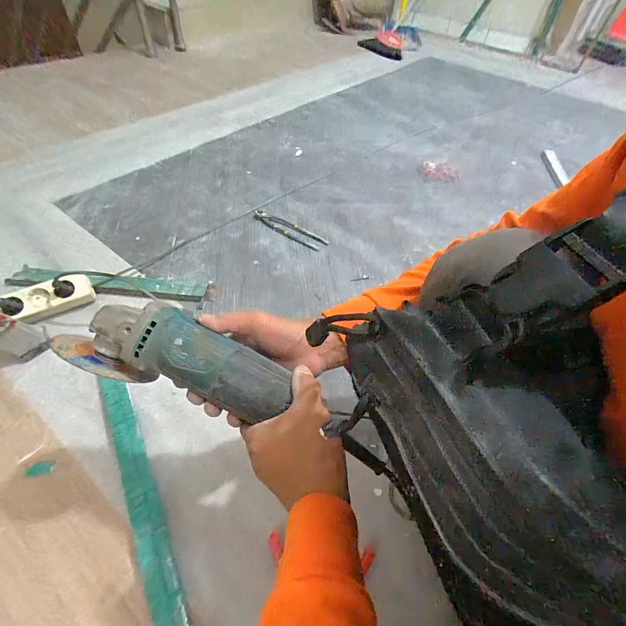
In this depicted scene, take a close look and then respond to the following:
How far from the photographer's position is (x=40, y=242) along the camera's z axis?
0.822 meters

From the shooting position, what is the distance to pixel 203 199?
963mm

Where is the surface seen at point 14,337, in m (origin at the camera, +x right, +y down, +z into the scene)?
(-0.523, 0.044, 0.577)

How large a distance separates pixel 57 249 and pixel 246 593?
85.0 centimetres

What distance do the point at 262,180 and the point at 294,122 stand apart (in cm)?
41.6

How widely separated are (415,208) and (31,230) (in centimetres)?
109.3

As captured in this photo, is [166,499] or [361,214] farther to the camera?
[361,214]

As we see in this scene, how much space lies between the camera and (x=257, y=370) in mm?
305

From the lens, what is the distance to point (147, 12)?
5.852 ft

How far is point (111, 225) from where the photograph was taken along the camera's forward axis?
89.6 centimetres

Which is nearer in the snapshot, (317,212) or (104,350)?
(104,350)

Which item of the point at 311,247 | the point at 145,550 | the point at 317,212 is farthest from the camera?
the point at 317,212

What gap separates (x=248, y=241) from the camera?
887 millimetres

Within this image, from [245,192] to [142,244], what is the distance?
356 mm

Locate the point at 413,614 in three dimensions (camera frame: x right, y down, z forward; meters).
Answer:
(0.120, 0.360, 0.393)

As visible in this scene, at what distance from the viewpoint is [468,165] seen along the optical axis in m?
1.236

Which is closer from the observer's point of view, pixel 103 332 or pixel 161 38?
pixel 103 332

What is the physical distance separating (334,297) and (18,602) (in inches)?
27.38

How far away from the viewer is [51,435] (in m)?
0.531

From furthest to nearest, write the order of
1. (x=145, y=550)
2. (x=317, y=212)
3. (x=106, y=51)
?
(x=106, y=51), (x=317, y=212), (x=145, y=550)

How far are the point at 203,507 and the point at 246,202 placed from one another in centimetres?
79.9

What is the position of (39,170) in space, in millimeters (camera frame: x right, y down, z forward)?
(-875, -456, 1051)

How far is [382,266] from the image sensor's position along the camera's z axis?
864 millimetres
